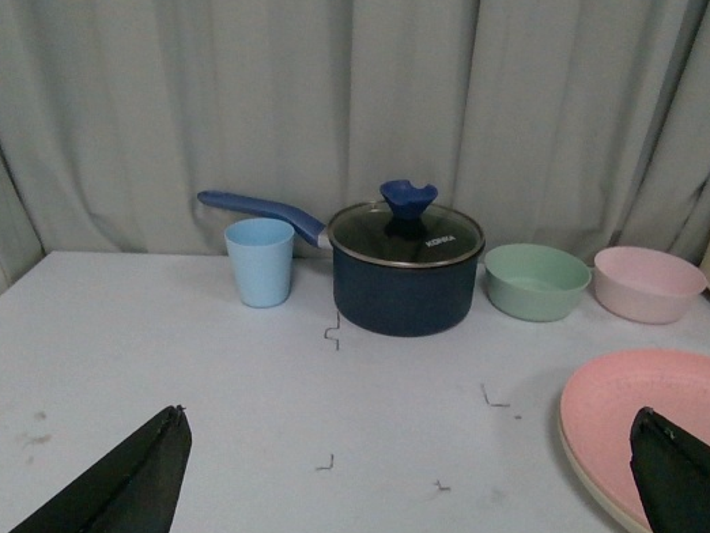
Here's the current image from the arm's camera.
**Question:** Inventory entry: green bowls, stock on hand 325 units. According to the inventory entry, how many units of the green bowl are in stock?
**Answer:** The inventory entry lists 325 units of the green bowl.

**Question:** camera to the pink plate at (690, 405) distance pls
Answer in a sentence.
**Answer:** From the lens, the pink plate at (690, 405) is about 0.469 m away.

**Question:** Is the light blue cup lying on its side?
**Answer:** No, the light blue cup is standing upright.

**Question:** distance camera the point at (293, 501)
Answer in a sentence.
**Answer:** The camera's distance to the point at (293, 501) comes out to 0.388 m.

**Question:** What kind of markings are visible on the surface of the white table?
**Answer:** Short, dark, angular lines and smudges

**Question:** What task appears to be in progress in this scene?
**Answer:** Handling or arranging kitchenware

